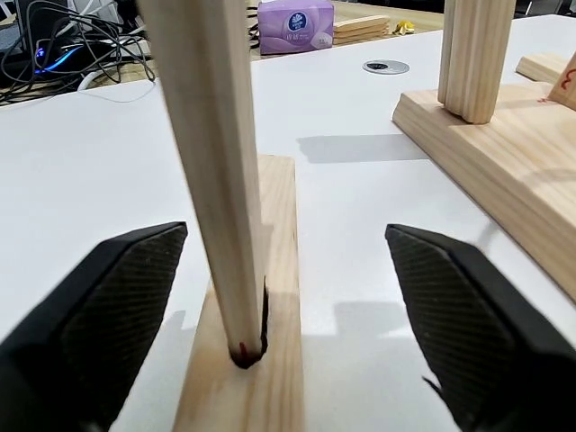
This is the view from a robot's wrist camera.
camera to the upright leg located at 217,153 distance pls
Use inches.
1.7 inches
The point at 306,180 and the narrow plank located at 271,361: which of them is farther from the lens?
The point at 306,180
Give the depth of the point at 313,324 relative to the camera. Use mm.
126 millimeters
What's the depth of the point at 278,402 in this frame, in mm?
85 millimeters
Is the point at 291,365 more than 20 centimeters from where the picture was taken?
No
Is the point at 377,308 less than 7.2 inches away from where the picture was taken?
Yes
